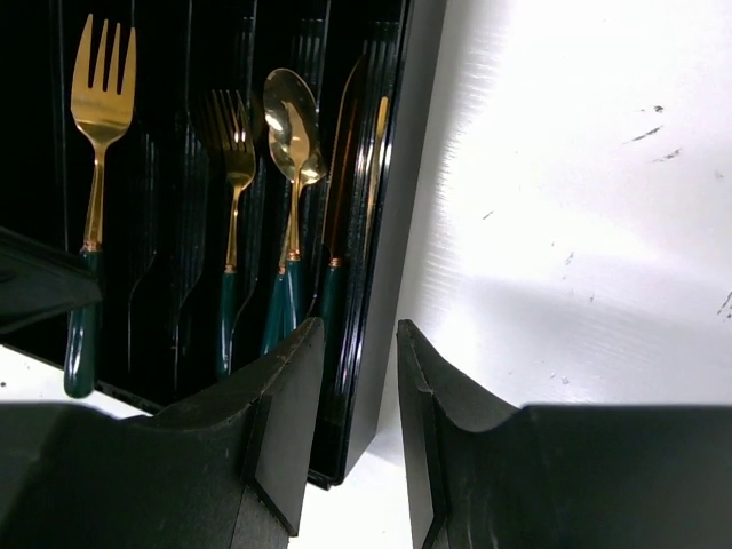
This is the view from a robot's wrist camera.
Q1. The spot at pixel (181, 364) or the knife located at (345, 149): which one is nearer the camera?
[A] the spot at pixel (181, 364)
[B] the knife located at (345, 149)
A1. [B] the knife located at (345, 149)

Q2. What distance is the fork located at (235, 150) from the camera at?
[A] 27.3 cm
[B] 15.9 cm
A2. [A] 27.3 cm

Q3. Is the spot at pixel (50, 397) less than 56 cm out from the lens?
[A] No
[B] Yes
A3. [B] Yes

